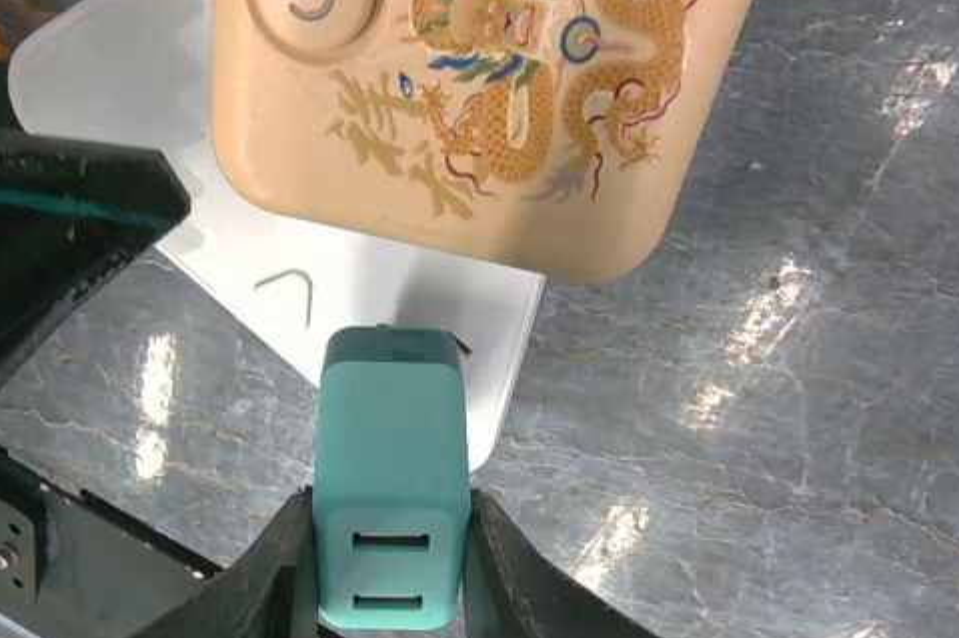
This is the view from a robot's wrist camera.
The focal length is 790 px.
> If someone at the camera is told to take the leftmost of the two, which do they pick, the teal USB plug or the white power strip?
The white power strip.
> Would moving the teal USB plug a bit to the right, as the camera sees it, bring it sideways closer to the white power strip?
No.
